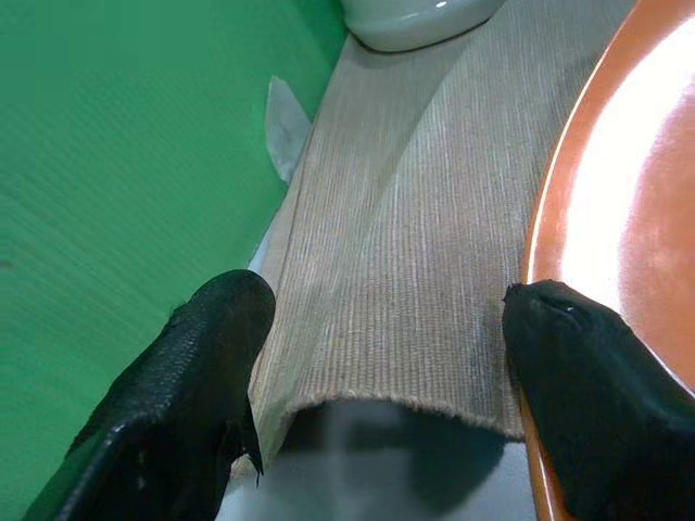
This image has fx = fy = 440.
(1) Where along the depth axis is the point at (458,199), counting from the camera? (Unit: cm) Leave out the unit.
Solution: 13.1
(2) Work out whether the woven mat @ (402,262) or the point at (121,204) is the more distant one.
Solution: point at (121,204)
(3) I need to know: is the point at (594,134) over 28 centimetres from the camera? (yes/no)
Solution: no
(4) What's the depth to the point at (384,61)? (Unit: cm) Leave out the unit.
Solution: 25.8
